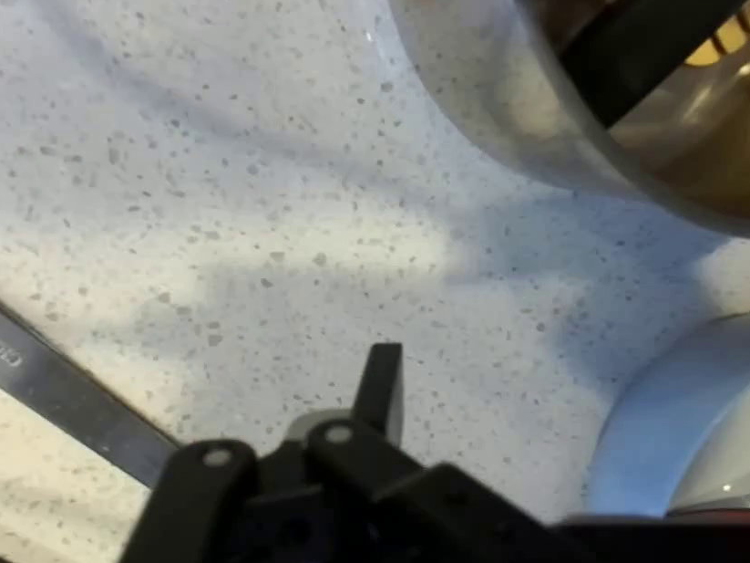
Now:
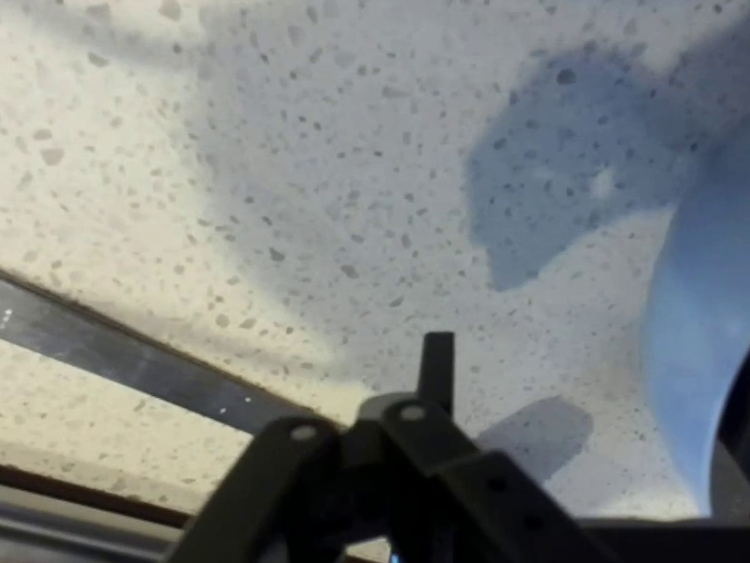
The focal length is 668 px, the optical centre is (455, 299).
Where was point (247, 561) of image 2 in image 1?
on the gripper
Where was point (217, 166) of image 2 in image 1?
[318, 357]
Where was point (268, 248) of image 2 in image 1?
hidden
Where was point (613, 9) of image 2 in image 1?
[572, 291]
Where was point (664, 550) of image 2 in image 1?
on the gripper
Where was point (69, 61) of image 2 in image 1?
[249, 280]
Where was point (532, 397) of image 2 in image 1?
hidden
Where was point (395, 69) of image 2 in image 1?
[443, 310]
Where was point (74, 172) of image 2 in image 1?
[224, 350]
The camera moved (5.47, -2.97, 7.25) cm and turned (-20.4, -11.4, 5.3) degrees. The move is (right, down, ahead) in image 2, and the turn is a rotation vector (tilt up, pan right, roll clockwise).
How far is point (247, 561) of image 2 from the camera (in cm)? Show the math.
In image 1: it moves with the camera, so can't triangulate
Depth by eye ≈ 8.6 cm
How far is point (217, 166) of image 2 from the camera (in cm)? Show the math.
In image 1: (318, 357)
Lens distortion: small
Corrected for the turn = (318, 357) rotated by (20.4, 11.4, -5.3) degrees = (447, 122)
Disparity in x = 447 - 217 = 230 px
Pixels from centre = 447 - 455 = -8 px
Depth = (focal length · move right - pixels from centre · move ahead) / disparity = (668 · 5.47 - (-8) · 7.25) / 230 = (3653.96 - (-58)) / 230 = 3711.96 / 230 = 16.1 cm
